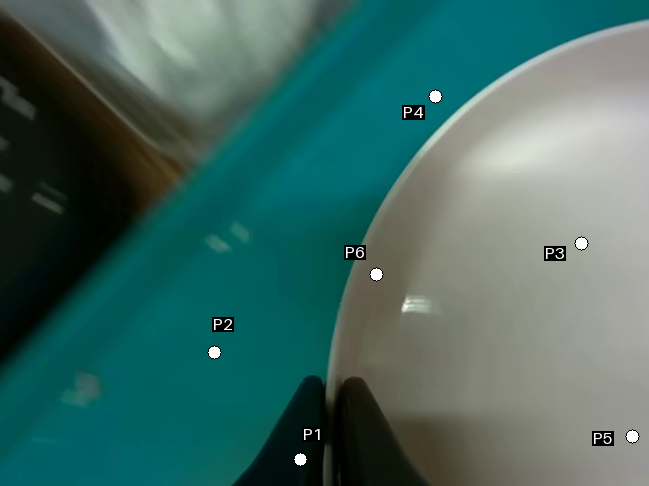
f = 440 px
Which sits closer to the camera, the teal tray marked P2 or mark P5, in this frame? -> mark P5
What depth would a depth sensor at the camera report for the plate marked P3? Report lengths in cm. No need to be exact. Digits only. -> 10
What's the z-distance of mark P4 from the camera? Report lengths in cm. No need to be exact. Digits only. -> 15
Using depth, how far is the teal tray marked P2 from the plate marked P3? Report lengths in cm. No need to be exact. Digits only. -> 12
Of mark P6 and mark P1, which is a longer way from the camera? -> mark P6
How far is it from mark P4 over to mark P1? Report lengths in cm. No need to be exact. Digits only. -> 13
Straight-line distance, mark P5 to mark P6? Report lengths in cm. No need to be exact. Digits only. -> 6
